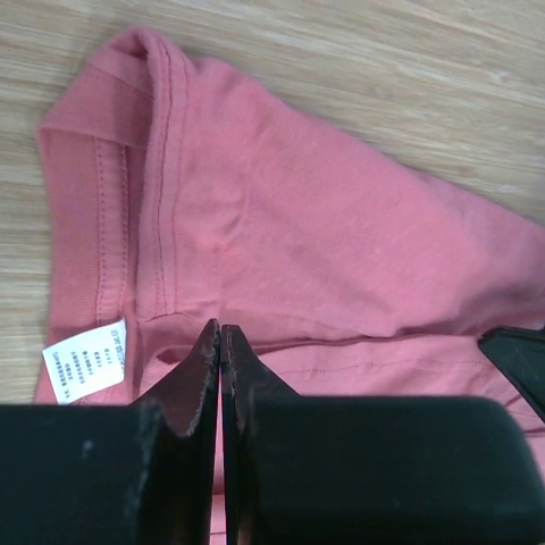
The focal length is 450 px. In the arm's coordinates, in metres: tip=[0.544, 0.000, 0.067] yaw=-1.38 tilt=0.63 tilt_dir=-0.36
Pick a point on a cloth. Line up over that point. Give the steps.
Cloth: pixel (207, 201)
Going straight down, the gripper lands at: (189, 288)
Offset right in the picture ≈ 0.007 m
Offset up in the picture ≈ 0.036 m
Picture right, in the arm's axes = (cos(yaw), sin(yaw)) = (cos(-1.38), sin(-1.38)) = (0.190, -0.982)
Picture up, in the arm's axes = (-sin(yaw), cos(yaw)) = (0.982, 0.190)
Move = offset right × picture right + offset up × picture up = 0.007 × (0.190, -0.982) + 0.036 × (0.982, 0.190) = (0.037, 0.000) m
Target = tip + move = (0.544, 0.000) + (0.037, 0.000) = (0.581, 0.000) m
Length of the move = √(0.037² + 0.000²) = 0.037 m
Already lined up (within 0.02 m)? 0.037 ≥ 0.02, so no
